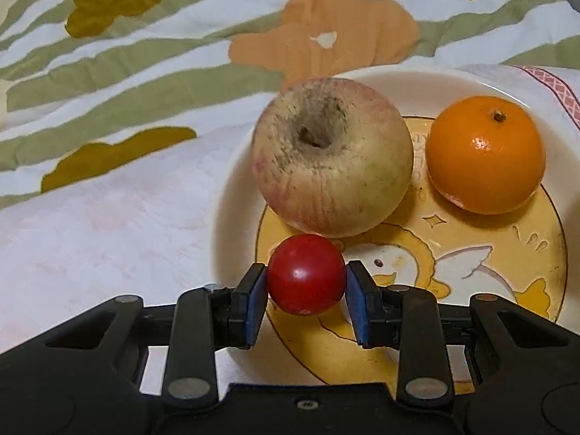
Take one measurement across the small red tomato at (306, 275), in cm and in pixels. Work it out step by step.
True size ≈ 3.1 cm
Endpoints: (306, 234), (306, 315)
Size in pixels = 315 - 234 = 81 px
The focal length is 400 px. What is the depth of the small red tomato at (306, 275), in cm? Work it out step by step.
Depth = focal length * true size / size in pixels = 400 * 3.1 / 81 = 15.3 cm
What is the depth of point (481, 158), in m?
0.172
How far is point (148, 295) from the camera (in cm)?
20.0
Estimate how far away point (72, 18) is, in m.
0.691
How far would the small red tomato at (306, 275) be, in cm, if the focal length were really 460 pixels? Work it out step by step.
Depth = focal length * true size / size in pixels = 460 * 3.1 / 81 = 17.6 cm
